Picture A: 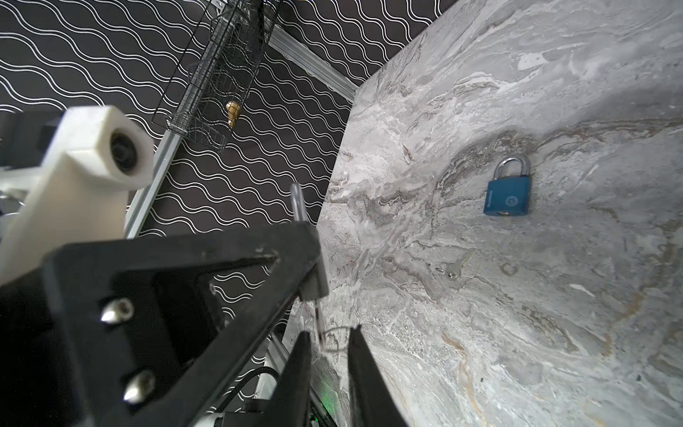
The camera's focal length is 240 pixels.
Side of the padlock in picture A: right.
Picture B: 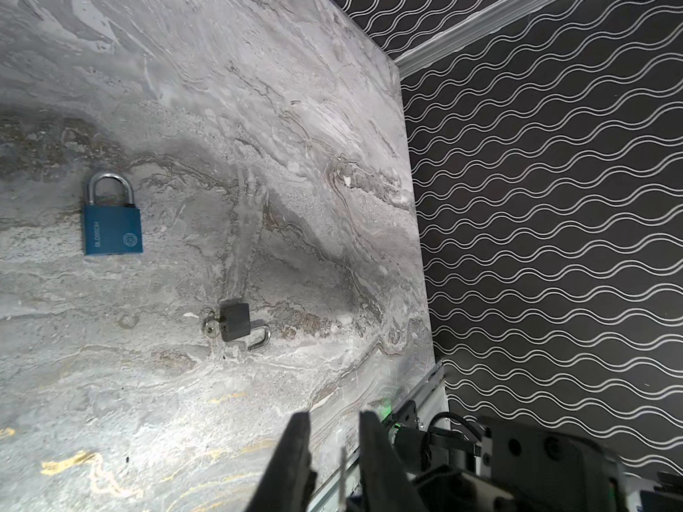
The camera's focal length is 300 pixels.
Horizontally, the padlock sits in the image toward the left.
